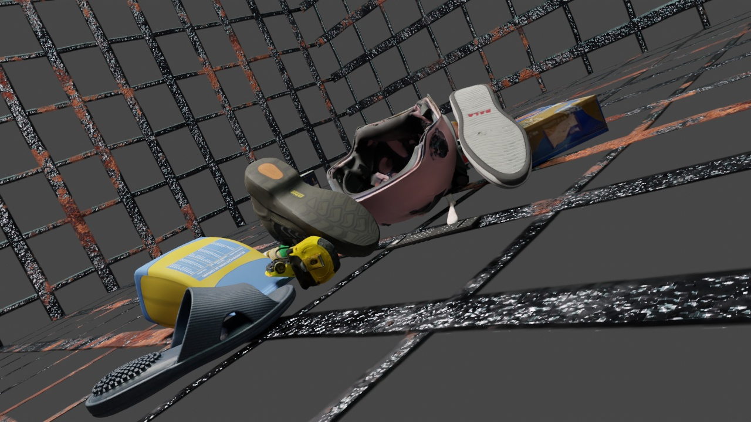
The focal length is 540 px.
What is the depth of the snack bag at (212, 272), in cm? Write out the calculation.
Edge pixels: (140, 306), (270, 259)
Actual size across the view: about 22.1 cm
Apparent size = sqrt((270 - 140)^2 + (306 - 259)^2) = 138 px
Distance from the camera = focal length * actual size / apparent size = 540 * 22.1 / 138 = 86.5 cm
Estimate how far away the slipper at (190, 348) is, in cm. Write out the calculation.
Edge pixels: (84, 404), (294, 286)
Actual size across the view: about 28.2 cm
Apparent size = sqrt((294 - 84)^2 + (404 - 286)^2) = 241 px
Distance from the camera = focal length * actual size / apparent size = 540 * 28.2 / 241 = 63.2 cm
